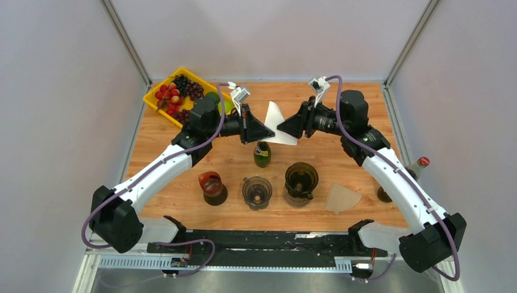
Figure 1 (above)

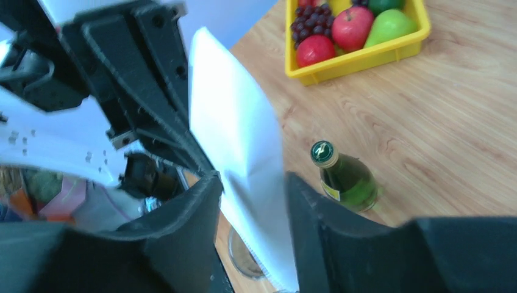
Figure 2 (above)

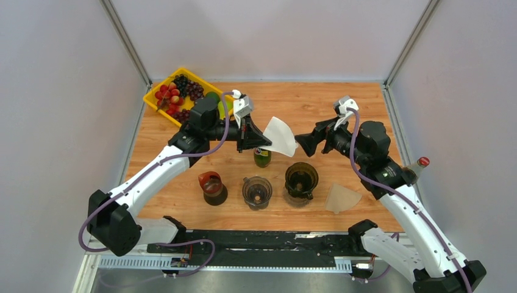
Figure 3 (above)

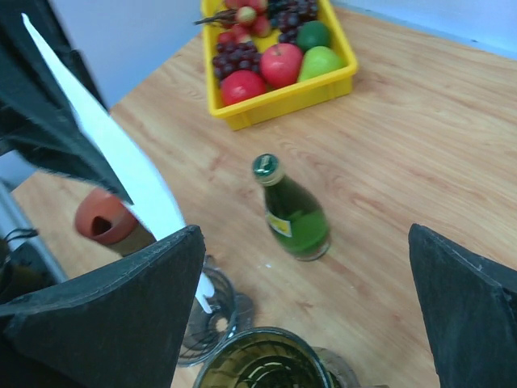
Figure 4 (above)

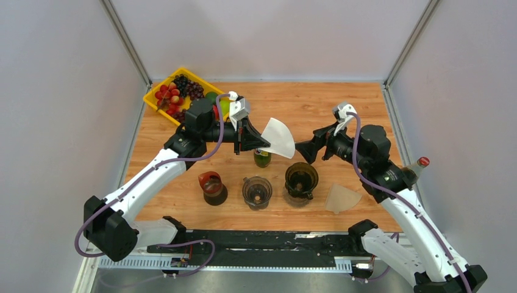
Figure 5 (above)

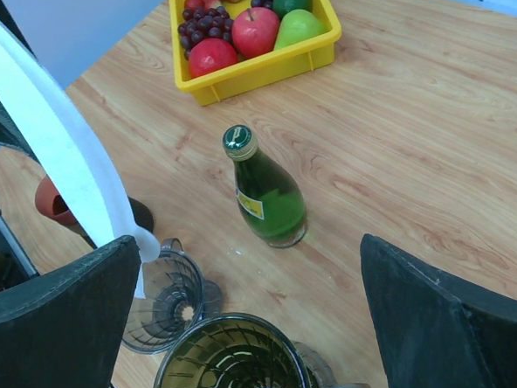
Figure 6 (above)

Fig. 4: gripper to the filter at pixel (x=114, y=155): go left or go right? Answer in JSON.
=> {"result": "left"}
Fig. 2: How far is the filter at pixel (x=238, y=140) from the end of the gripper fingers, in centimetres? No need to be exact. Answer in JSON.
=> {"result_cm": 3}
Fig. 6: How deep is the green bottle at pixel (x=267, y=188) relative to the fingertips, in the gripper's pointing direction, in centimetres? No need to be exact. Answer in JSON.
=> {"result_cm": 15}
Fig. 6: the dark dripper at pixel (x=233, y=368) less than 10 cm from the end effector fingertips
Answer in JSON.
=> {"result": false}
